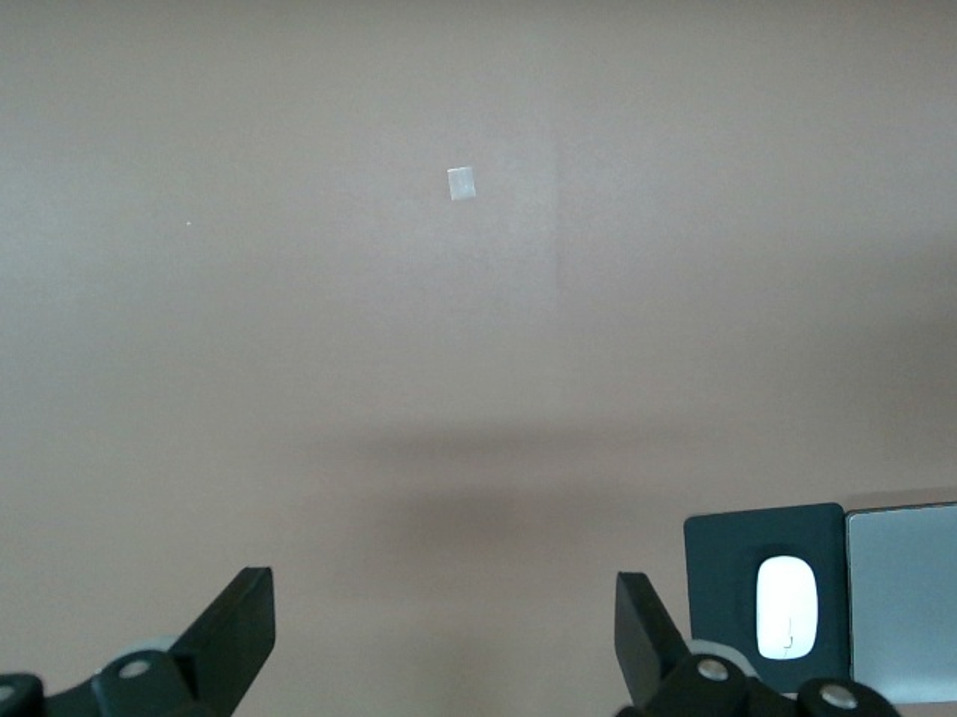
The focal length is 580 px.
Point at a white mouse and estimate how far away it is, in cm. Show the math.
Location: (785, 578)
Edge pixels: (757, 607), (817, 607)
Span in pixels = 817 - 757 = 60 px
True span ≈ 5.9 cm
Distance = focal length × true span / span in pixels = 580 × 5.9 / 60 = 57.0 cm
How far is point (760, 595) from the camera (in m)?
0.588
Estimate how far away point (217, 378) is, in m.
0.600
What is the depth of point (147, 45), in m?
0.560
